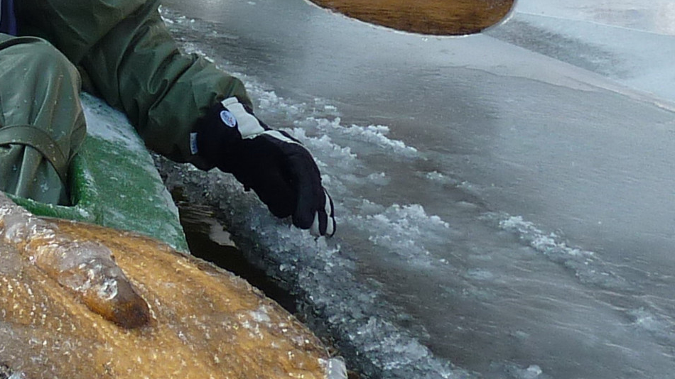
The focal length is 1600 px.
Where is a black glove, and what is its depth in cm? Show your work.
Pixel: (266, 165)
Endpoints: (207, 115), (335, 224)
Size in the image = √((335 - 207)² + (224 - 115)²) = 168 px
Real size ≈ 25.8 cm
Depth = focal length · real size / size in the image = 1600 · 25.8 / 168 = 245.7 cm
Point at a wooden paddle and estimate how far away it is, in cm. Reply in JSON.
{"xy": [86, 309], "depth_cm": 154.6}
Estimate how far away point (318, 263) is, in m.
2.475
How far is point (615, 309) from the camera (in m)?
2.349
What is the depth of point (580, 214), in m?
2.656
